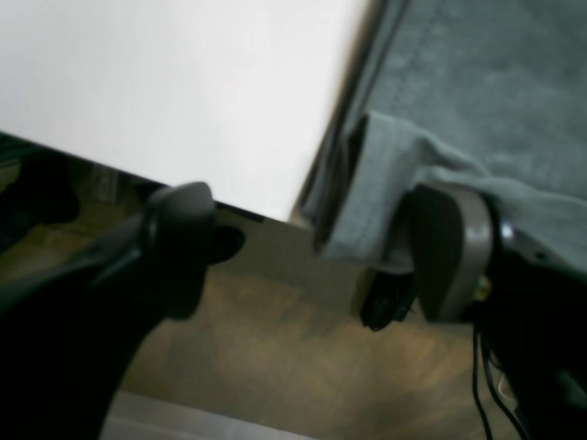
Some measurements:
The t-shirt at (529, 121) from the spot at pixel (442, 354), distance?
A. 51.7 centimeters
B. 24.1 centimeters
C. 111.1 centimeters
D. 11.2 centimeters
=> C. 111.1 centimeters
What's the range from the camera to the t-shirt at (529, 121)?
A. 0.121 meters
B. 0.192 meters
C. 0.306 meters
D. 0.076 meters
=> A. 0.121 meters
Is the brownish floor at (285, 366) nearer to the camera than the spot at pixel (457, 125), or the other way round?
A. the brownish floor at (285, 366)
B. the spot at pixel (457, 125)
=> B. the spot at pixel (457, 125)
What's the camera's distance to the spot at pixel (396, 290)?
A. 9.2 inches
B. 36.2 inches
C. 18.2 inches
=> B. 36.2 inches
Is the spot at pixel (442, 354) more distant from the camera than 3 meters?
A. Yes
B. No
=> B. No
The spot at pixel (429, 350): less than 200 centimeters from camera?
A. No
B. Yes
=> B. Yes
